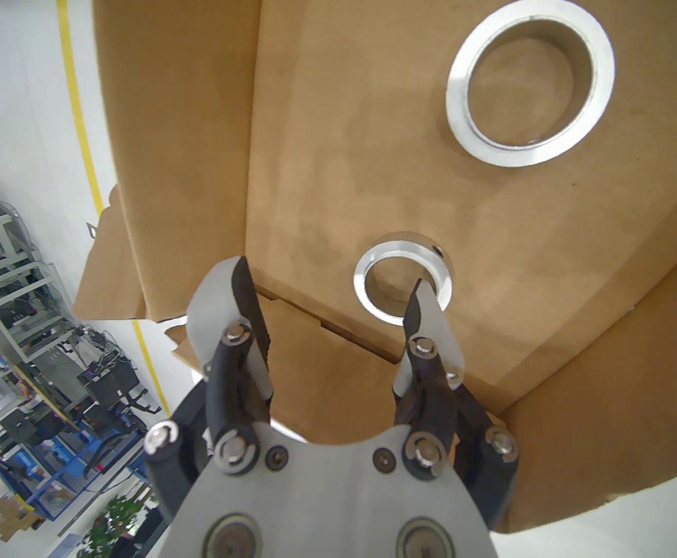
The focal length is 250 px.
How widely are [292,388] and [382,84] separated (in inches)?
6.16

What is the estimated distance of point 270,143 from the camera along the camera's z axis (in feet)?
0.430

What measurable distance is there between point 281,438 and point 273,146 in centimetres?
13.1

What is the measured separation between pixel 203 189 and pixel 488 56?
13.6 cm

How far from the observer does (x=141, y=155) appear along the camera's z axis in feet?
0.345

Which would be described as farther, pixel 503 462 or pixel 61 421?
pixel 61 421

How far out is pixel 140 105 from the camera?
0.095 metres

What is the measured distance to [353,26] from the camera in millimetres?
93

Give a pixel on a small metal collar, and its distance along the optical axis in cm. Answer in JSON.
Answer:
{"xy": [401, 244], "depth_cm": 11.9}

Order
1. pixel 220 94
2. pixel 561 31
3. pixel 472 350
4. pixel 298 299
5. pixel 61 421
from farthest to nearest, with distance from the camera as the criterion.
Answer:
pixel 61 421 > pixel 298 299 > pixel 472 350 > pixel 220 94 > pixel 561 31

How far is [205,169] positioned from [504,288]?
158mm

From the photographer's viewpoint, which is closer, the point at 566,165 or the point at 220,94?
the point at 566,165

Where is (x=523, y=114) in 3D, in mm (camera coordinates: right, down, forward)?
(69, -60, 85)

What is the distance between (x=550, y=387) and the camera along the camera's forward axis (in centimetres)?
12.6

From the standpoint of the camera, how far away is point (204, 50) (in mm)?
98

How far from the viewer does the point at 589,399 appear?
10.4cm

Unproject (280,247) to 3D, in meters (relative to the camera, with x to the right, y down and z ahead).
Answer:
(-0.032, -0.023, 0.163)

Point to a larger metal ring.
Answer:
[457, 101]

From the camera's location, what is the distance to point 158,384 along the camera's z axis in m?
2.537
